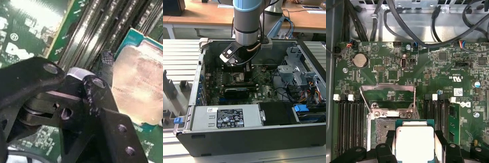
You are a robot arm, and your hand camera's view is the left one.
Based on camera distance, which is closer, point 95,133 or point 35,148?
point 95,133

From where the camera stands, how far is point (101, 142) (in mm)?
81

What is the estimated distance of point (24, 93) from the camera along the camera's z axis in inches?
3.54

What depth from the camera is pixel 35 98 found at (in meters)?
0.102

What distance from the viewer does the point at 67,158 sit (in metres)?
0.100

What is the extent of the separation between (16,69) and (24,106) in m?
0.014

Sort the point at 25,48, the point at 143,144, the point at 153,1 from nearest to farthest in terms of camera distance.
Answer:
the point at 153,1
the point at 25,48
the point at 143,144

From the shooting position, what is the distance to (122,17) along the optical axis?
0.169 m

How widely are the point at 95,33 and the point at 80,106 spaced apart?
81mm

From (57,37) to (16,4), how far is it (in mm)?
47

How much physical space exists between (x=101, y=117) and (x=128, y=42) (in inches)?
2.29

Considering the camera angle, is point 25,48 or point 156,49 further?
point 25,48

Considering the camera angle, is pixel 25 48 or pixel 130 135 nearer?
pixel 130 135

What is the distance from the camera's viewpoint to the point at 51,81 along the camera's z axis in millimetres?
102

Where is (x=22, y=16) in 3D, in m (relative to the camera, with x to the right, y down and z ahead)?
(-0.037, -0.041, 0.182)

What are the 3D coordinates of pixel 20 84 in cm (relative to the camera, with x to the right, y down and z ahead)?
(-2.0, 0.1, 9.2)

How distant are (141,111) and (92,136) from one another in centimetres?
6.5

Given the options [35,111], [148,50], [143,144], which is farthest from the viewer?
[143,144]

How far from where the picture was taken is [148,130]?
0.157 m

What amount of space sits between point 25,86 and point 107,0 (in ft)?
0.314

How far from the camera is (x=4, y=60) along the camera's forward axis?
200mm

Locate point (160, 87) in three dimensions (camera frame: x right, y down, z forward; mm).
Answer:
(43, 3, 138)

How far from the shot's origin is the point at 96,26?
0.174 metres
